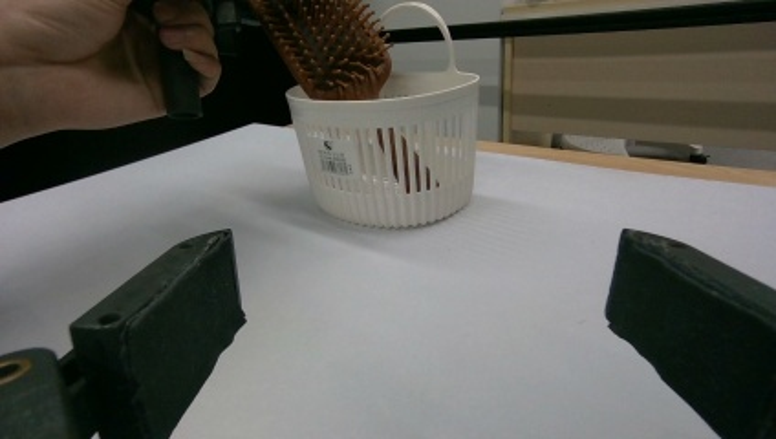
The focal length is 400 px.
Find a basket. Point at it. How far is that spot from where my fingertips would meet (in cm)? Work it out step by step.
Where the fingertips would meet: pixel (418, 242), depth ≈ 11.2 cm
Basket: pixel (388, 147), depth ≈ 27.7 cm
Ahead = object depth - fingertip depth = 27.7 - 11.2 = 16.5 cm
Right of the fingertips ≈ -0.8 cm
Down from the fingertips ≈ -5.6 cm
Distance = √(ahead² + right² + down²) = √(16.5² + (-0.8)² + (-5.6)²) = 17.4 cm
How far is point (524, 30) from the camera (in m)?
1.035
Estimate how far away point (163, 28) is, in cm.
27.4
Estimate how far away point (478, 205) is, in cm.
33.5
